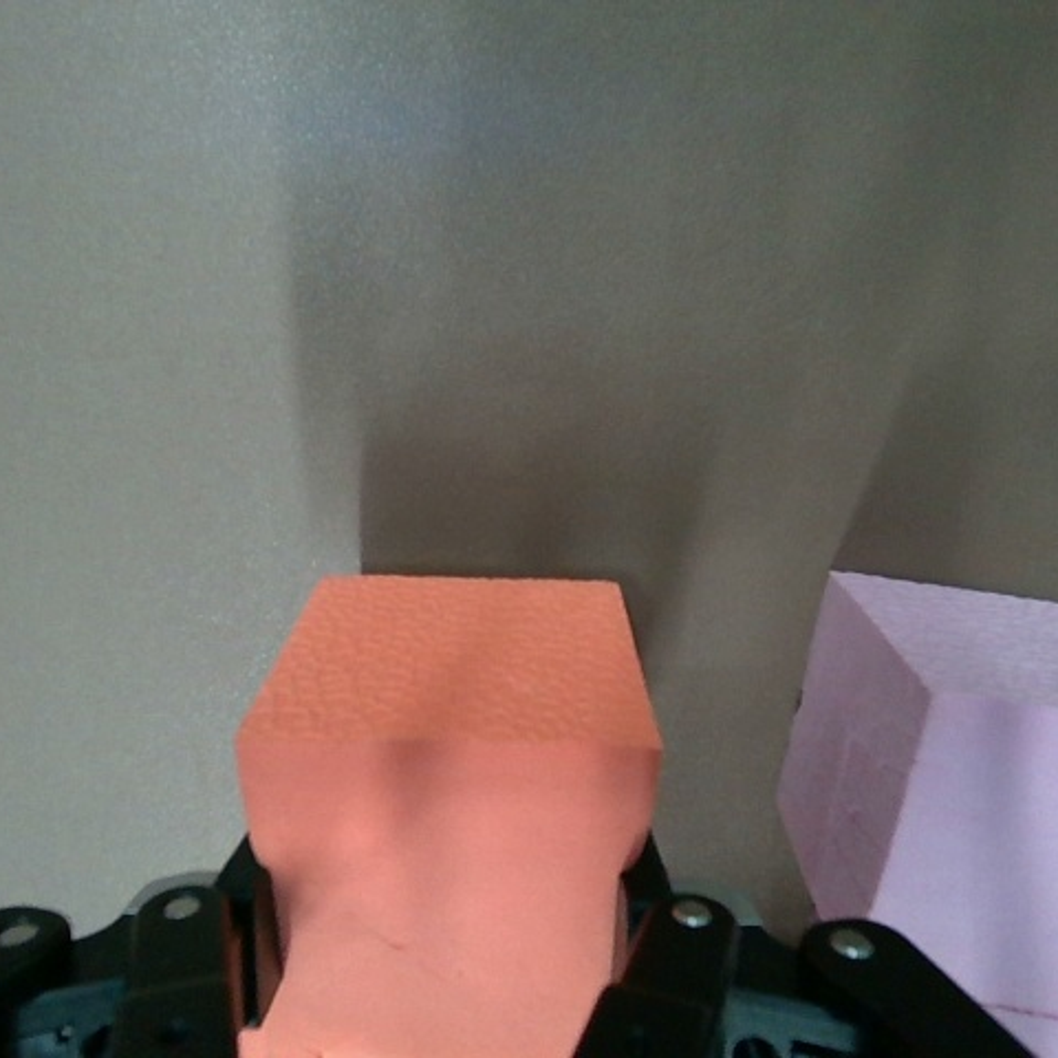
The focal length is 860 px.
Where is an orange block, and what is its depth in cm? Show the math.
Pixel: (450, 739)
Opposite edges: (247, 817), (651, 817)
Size in the image = 651 - 247 = 404 px
Actual size ≈ 5.8 cm
Distance from the camera = focal length × actual size / size in the image = 860 × 5.8 / 404 = 12.3 cm
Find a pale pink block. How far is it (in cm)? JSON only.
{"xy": [1028, 1026], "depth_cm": 15.7}
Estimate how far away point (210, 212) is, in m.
0.168
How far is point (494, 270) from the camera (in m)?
0.172
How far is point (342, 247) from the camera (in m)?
0.170
